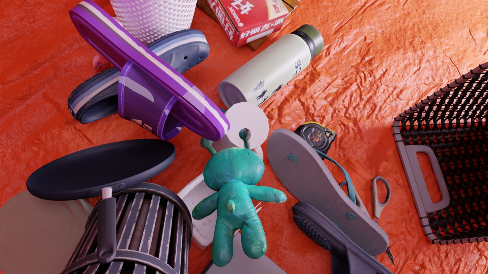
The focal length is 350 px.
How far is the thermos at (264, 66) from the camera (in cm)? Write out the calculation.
Opposite edges: (224, 105), (320, 33)
Actual size parallel to the image plane ~ 22.4 cm
Size in pixels = sqrt((320 - 224)**2 + (105 - 33)**2) = 120 px
Distance = focal length * actual size / size in pixels = 350 * 22.4 / 120 = 65.3 cm
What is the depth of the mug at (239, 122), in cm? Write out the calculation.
Opposite edges: (233, 104), (262, 160)
Actual size parallel to the image plane ~ 10.3 cm
Size in pixels = sqrt((262 - 233)**2 + (160 - 104)**2) = 63 px
Distance = focal length * actual size / size in pixels = 350 * 10.3 / 63 = 57.2 cm
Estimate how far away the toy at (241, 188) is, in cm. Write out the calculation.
Opposite edges: (248, 129), (248, 257)
Actual size parallel to the image plane ~ 16.9 cm
Size in pixels = 257 - 129 = 128 px
Distance = focal length * actual size / size in pixels = 350 * 16.9 / 128 = 46.2 cm
